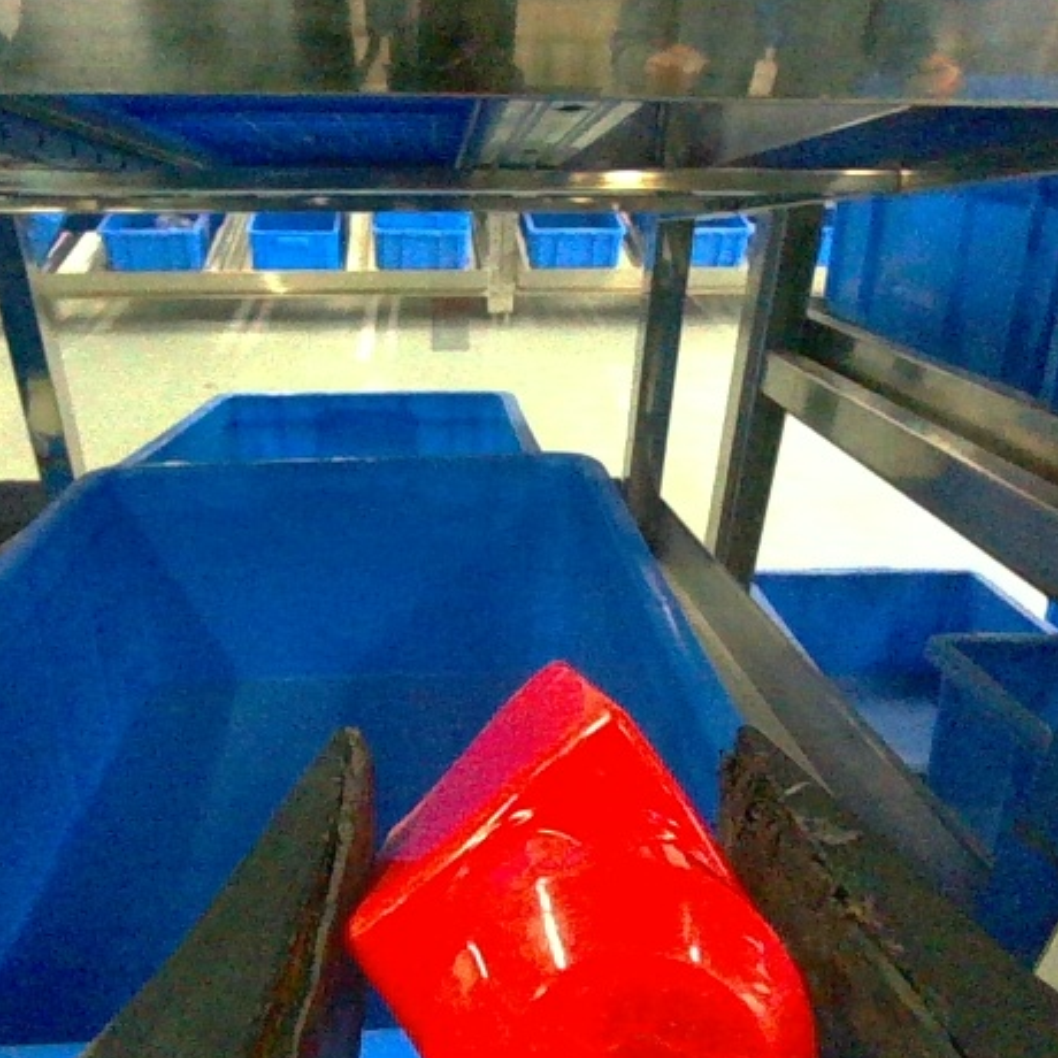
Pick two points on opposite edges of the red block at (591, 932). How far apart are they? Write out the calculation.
Physical span ≈ 2.9 cm
Edge pixels: (417, 1046), (720, 850)
Apparent span = sqrt((720 - 417)^2 + (1046 - 850)^2) = 361 px
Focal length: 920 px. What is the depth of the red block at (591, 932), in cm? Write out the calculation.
Depth = focal length * physical span / apparent span = 920 * 2.9 / 361 = 7.4 cm
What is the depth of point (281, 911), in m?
0.070
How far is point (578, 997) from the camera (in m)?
0.069
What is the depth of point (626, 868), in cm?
7.3
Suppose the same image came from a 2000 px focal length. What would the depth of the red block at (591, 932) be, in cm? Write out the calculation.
Depth = focal length * physical span / apparent span = 2000 * 2.9 / 361 = 16.1 cm
